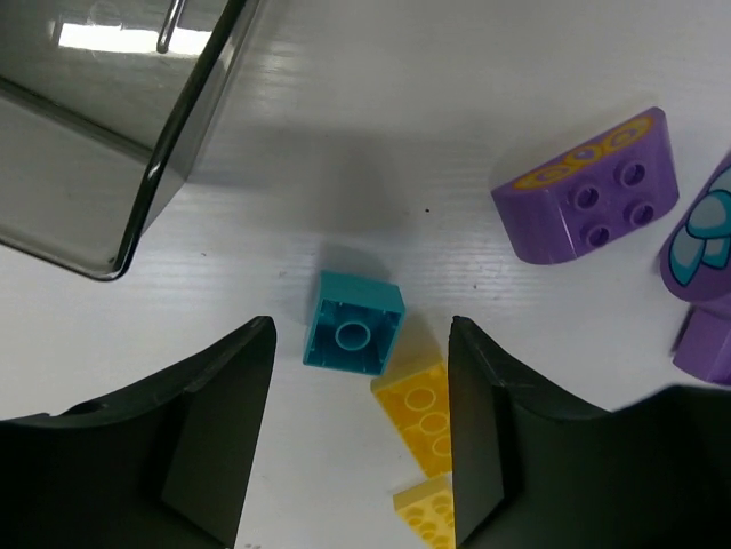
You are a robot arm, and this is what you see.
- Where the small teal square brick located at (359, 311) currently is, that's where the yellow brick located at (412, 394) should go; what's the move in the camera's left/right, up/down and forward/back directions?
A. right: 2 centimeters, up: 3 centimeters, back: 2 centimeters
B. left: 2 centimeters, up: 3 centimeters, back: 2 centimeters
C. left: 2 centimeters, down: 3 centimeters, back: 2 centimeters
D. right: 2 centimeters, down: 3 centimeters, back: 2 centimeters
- B
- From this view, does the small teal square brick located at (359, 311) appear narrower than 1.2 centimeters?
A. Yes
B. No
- B
